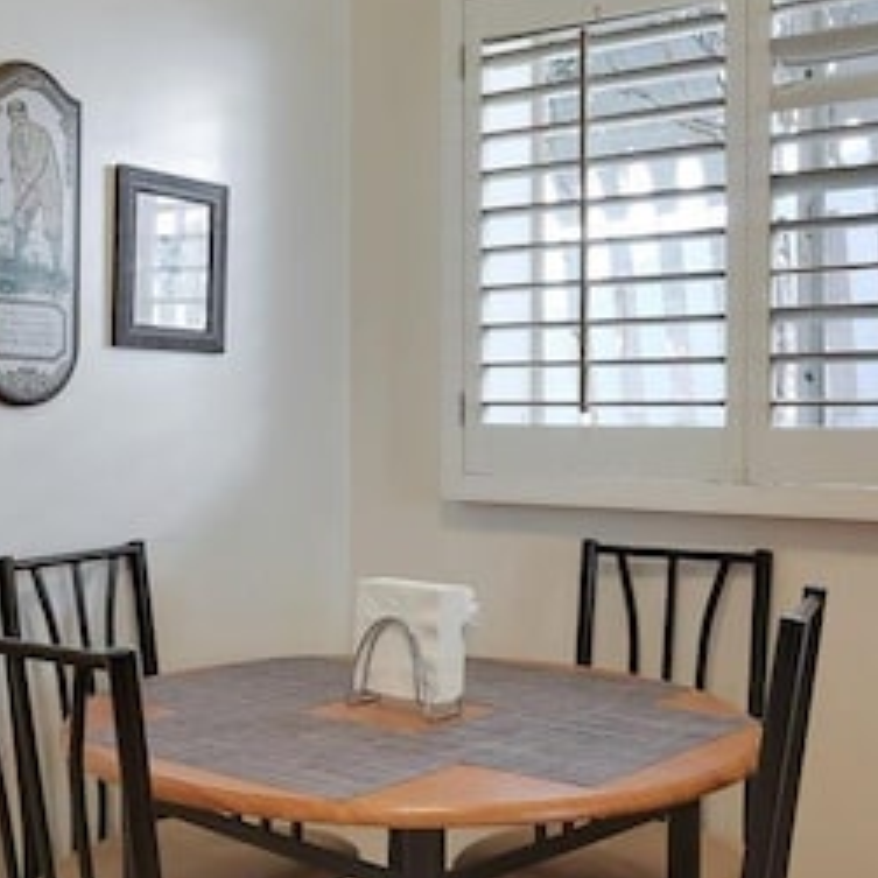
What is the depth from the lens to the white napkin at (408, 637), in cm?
205.3
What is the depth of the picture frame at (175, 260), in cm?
277.5
